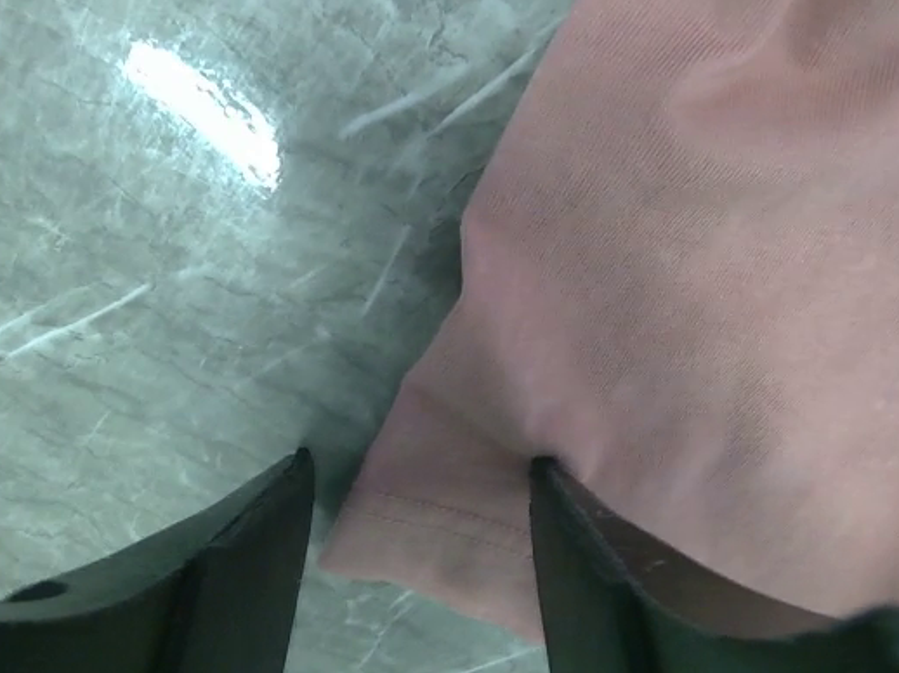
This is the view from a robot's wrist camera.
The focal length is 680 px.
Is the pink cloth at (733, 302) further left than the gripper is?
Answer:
no
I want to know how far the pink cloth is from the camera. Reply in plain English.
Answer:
Close to 13.2 centimeters.
